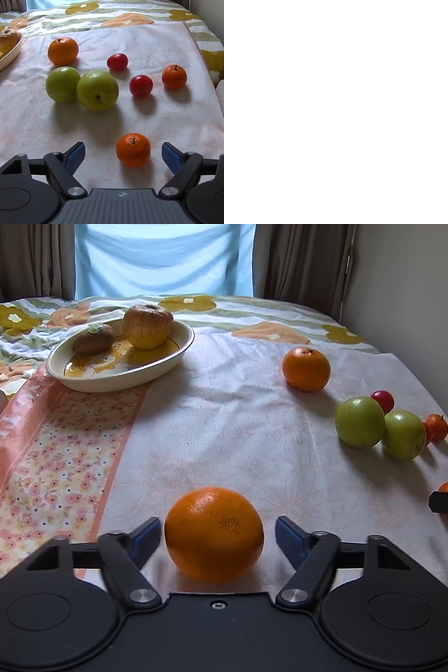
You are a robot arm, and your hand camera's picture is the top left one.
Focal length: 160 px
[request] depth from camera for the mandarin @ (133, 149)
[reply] ~15.7cm.
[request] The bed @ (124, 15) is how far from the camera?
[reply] ~84.3cm.
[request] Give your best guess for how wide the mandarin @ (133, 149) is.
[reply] ~3.6cm.
